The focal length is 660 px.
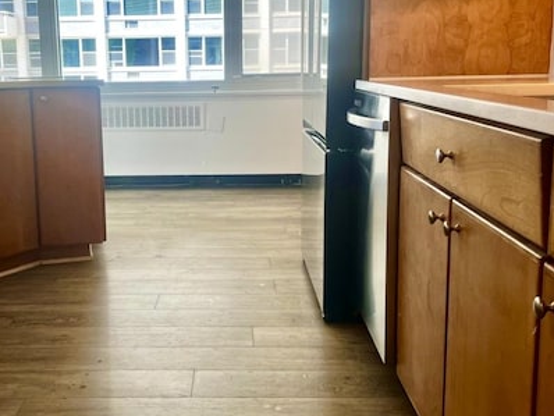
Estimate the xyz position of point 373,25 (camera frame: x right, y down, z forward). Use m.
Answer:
(0.31, -0.58, 2.15)

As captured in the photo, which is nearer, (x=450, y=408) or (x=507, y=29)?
(x=450, y=408)

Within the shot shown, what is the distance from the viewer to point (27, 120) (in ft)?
9.12

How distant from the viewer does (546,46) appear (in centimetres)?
222

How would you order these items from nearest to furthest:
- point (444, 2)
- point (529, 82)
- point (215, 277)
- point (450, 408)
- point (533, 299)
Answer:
point (533, 299), point (450, 408), point (529, 82), point (444, 2), point (215, 277)

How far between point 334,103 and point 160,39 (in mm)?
3070

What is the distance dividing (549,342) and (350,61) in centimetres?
141

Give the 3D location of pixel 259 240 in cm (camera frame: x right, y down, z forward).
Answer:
(-9, 17, 349)

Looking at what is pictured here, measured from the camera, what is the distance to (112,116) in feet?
15.9

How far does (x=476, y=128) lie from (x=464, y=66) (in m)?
1.09

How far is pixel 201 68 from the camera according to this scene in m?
5.00

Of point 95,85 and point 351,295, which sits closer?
point 351,295

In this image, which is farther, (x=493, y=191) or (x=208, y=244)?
(x=208, y=244)

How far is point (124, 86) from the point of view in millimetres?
4915

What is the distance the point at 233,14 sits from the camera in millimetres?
4876

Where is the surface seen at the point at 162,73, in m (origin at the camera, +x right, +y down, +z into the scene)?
(-0.88, -1.03, 4.99)

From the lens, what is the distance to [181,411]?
179 cm

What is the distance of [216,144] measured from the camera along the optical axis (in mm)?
4930

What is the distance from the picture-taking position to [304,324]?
2.38 meters

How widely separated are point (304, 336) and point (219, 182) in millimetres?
2852

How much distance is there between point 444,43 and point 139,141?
3.13 meters

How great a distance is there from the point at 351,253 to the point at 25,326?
1.18m

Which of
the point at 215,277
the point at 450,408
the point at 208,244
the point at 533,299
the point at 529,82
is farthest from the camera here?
the point at 208,244
